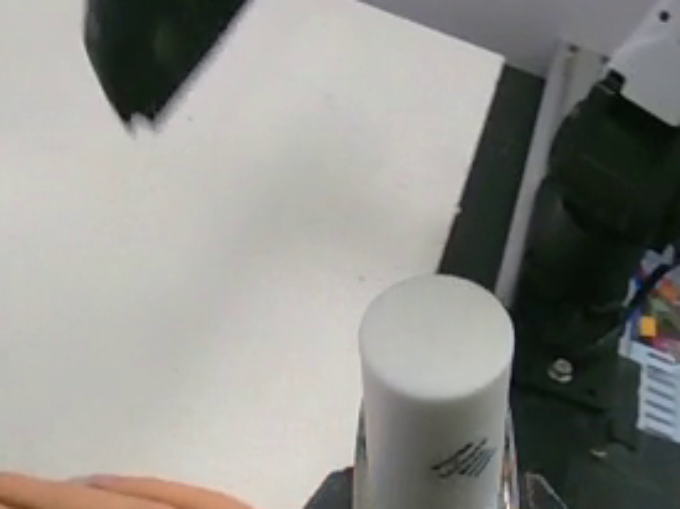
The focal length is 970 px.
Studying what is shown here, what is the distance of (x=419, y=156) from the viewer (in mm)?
681

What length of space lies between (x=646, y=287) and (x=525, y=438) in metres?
0.140

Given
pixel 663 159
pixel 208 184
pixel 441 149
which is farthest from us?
pixel 441 149

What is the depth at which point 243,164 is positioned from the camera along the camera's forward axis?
2.084ft

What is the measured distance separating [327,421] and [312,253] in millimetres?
126

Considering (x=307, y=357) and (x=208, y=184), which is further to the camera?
(x=208, y=184)

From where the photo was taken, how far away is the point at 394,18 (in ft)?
2.651

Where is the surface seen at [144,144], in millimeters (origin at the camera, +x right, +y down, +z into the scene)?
(-118, -66, 629)

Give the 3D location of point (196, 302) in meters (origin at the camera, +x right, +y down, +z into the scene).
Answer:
(-0.077, 0.027, 0.539)

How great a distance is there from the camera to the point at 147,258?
1.828 feet

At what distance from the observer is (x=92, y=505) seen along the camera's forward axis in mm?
408

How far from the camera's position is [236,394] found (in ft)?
1.639

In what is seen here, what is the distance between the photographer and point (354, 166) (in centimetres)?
65.9

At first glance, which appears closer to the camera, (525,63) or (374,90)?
(374,90)

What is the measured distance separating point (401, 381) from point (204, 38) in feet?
0.173

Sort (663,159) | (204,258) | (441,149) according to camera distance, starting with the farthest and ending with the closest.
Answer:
(441,149), (204,258), (663,159)

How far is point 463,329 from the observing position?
99 mm

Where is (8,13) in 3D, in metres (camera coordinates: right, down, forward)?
(-0.218, -0.157, 0.697)

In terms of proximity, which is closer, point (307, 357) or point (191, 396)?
point (191, 396)

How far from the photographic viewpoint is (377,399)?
100 mm

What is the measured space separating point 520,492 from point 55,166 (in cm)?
50.7

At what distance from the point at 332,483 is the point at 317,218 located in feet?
1.560

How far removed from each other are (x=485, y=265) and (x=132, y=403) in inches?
9.57
